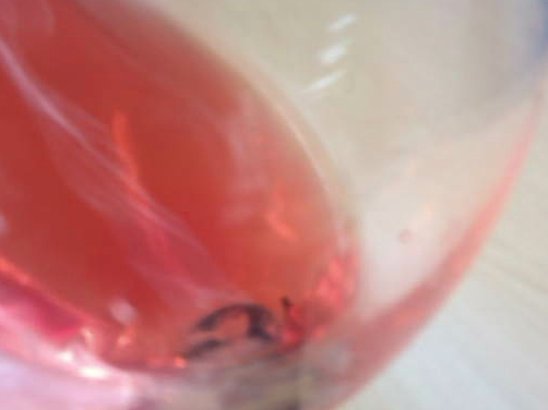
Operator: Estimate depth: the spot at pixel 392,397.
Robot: It's 26.2 centimeters away.
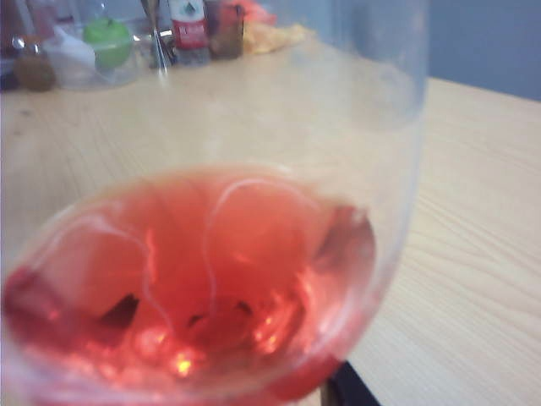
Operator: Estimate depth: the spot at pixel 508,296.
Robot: It's 25.1 centimeters away.
